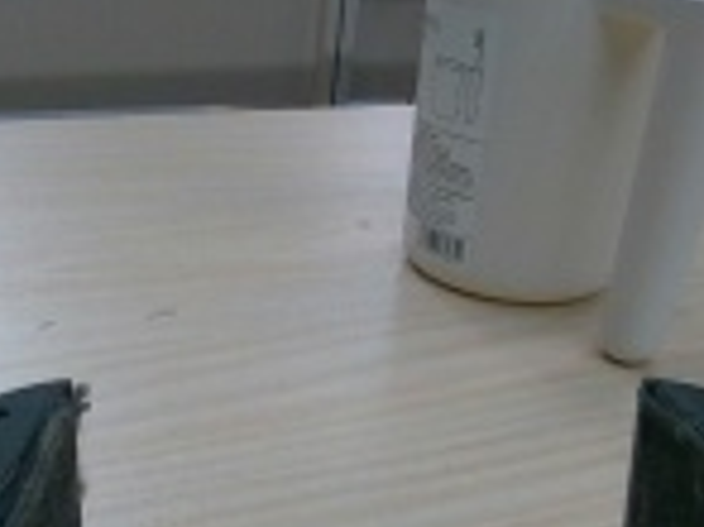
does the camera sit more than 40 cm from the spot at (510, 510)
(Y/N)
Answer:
N
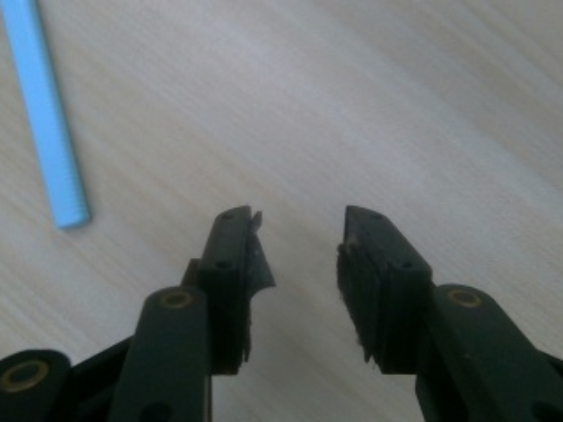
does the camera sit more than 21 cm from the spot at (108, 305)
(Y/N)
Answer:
N
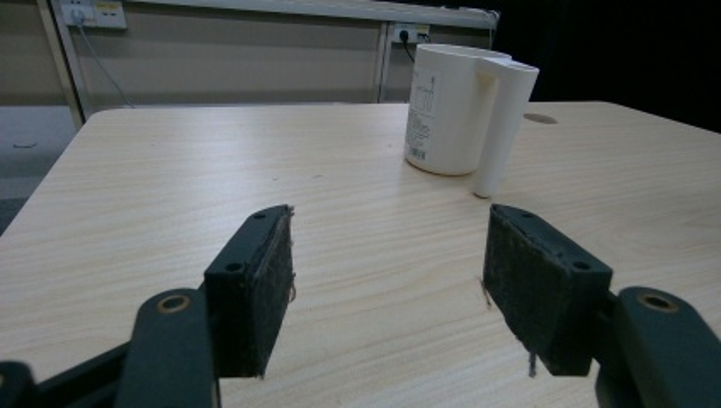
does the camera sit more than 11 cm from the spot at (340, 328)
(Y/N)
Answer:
Y
